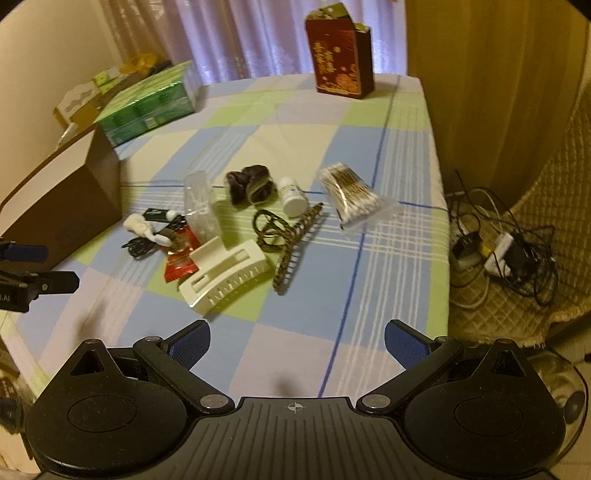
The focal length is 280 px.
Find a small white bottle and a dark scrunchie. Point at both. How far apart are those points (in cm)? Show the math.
Small white bottle: pixel (294, 200), depth ≈ 30.1 cm
Dark scrunchie: pixel (251, 185), depth ≈ 32.1 cm
Gap in the image plane ≈ 5.7 cm
Depth gap = 32.1 - 30.1 = 2.0 cm
Straight-line distance = √(gap in the image plane² + depth gap²) = √(5.7² + 2.0²) = 6.0 cm
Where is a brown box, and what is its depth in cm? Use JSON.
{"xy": [68, 199], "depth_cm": 30.6}
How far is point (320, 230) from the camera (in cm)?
30.1
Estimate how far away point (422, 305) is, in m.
0.232
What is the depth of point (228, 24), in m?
1.101
